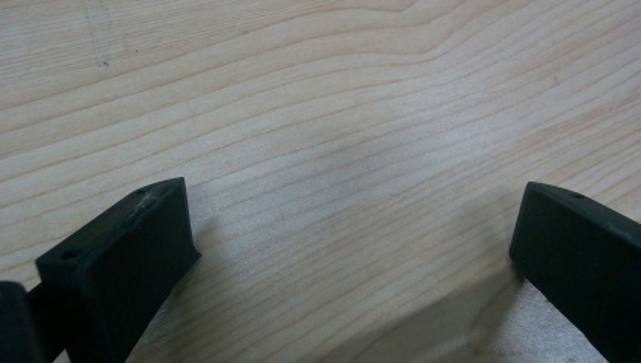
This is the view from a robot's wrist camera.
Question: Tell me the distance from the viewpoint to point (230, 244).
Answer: about 10 centimetres

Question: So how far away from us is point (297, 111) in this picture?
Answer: about 12 centimetres

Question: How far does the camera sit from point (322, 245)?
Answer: about 10 centimetres

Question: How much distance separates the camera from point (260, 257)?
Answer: about 10 centimetres

